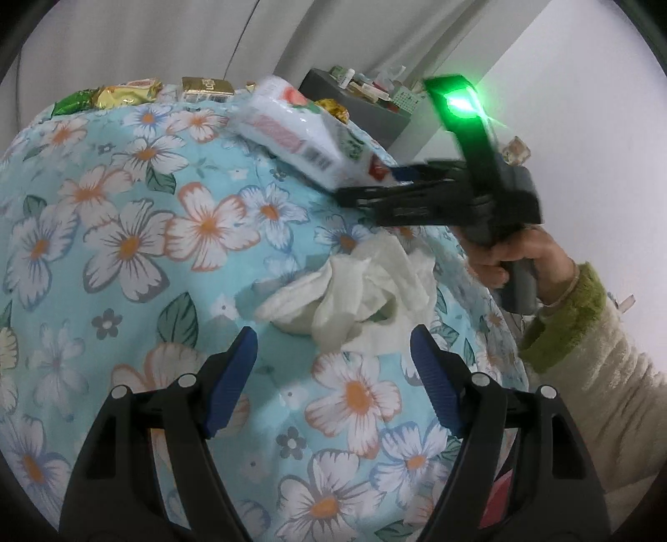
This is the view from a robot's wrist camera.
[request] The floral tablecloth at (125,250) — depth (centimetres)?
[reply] 11.7 cm.
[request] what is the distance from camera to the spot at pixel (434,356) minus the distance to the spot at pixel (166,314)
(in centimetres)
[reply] -2.5 cm.
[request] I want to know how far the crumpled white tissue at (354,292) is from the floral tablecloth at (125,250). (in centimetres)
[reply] 14.4 cm.
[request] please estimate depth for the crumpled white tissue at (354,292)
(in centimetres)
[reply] 15.1 cm.
